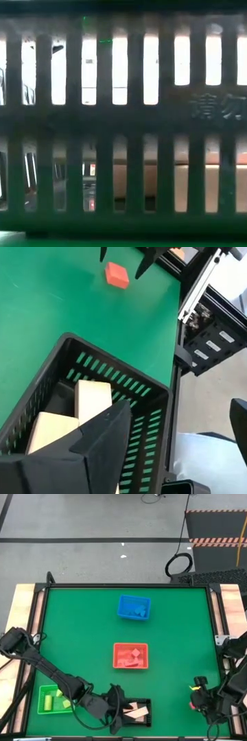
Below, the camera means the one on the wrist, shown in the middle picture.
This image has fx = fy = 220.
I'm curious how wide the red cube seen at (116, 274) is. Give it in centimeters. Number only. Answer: 3.5
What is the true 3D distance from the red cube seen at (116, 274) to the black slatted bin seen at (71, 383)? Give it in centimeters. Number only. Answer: 19.1
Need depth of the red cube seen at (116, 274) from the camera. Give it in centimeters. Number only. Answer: 32.3
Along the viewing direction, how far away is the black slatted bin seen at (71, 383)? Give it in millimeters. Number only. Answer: 211
